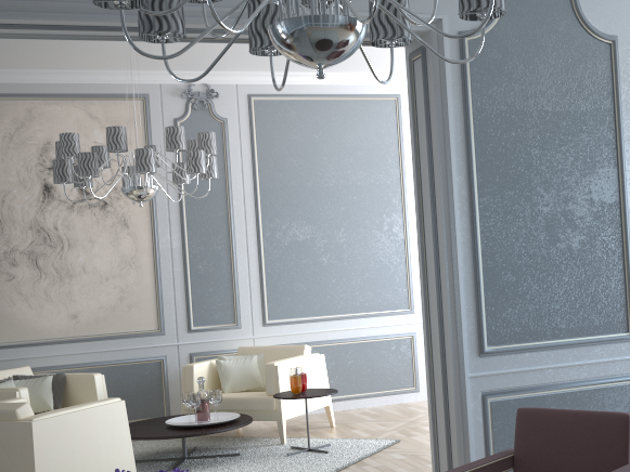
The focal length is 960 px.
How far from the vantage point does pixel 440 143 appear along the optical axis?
13.8ft

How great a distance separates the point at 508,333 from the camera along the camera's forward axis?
4243mm

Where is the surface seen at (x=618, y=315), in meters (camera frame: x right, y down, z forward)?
(1.42, 0.37, 4.41)

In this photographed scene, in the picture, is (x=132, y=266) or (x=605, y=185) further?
(x=132, y=266)

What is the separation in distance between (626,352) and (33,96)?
478 centimetres

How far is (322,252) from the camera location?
7.82 metres

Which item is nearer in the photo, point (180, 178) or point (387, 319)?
point (180, 178)

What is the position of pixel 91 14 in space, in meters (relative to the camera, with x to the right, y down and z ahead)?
(-0.85, -0.85, 3.83)

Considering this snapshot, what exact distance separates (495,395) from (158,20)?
246cm

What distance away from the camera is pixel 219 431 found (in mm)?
5834

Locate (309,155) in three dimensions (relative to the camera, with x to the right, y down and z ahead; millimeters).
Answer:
(-40, -651, 7832)

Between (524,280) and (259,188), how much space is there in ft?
12.3

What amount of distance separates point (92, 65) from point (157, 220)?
1.22m

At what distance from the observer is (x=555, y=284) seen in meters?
4.32

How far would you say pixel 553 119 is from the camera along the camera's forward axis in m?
4.36

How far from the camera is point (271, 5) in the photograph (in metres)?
2.66

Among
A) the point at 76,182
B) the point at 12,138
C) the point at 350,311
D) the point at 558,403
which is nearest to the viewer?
the point at 558,403

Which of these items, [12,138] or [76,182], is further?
[12,138]

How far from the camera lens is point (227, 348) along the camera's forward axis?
24.8ft

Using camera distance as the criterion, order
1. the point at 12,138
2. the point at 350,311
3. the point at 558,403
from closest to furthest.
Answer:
the point at 558,403
the point at 12,138
the point at 350,311

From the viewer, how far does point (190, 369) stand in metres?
6.83

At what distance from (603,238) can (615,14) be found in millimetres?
1063

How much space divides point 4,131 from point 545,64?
435 centimetres
